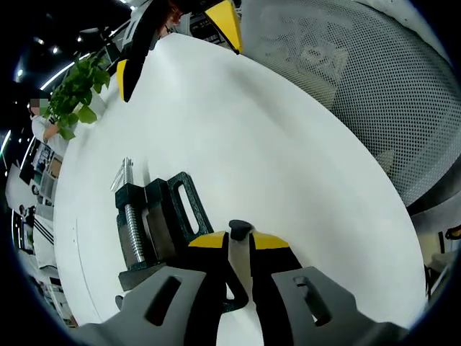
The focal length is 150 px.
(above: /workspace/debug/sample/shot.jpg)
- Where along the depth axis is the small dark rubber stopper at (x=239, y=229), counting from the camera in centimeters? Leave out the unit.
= 11.8
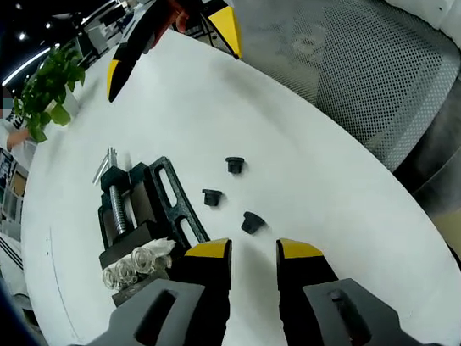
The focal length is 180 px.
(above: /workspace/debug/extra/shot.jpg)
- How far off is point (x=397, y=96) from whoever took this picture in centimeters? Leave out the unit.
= 11.1
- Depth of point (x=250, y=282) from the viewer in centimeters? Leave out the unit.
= 13.1
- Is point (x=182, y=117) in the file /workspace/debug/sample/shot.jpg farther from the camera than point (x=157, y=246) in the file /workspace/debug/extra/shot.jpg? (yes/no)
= yes
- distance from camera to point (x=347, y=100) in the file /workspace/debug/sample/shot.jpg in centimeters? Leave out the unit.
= 15.1
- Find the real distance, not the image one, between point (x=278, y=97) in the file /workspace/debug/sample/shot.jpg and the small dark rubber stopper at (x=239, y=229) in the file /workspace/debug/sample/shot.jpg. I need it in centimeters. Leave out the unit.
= 17.1
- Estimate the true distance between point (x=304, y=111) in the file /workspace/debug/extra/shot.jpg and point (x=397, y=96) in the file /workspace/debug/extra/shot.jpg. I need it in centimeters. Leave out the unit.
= 11.9
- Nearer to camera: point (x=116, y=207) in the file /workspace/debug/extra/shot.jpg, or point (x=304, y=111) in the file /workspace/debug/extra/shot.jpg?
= point (x=116, y=207) in the file /workspace/debug/extra/shot.jpg
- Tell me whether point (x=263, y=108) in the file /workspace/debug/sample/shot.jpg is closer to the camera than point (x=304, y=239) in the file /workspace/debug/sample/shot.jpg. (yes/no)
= no
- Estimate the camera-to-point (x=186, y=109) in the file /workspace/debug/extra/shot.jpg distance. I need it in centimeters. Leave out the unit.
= 25.2
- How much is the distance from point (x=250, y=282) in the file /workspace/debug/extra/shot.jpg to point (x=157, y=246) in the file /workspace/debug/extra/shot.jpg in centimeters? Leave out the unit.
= 8.1
